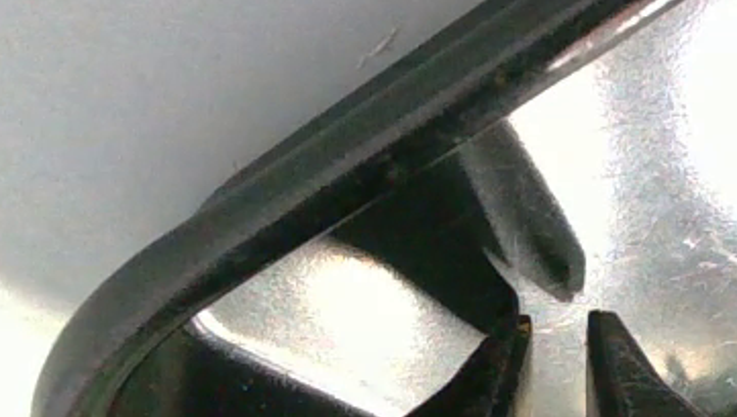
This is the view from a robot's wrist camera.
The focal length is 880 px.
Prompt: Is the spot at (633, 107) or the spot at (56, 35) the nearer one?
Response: The spot at (56, 35).

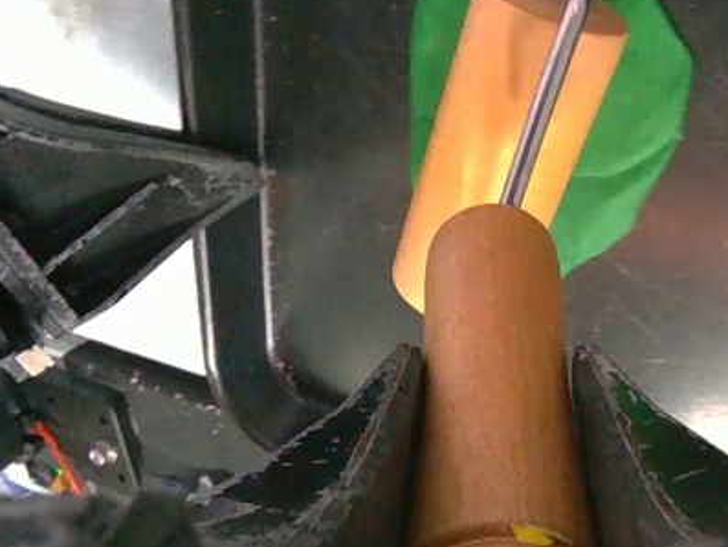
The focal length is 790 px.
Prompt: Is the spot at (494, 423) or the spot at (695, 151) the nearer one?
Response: The spot at (494, 423).

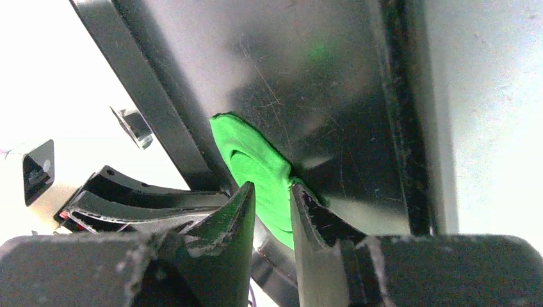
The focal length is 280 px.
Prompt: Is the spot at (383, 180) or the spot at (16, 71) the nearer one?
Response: The spot at (383, 180).

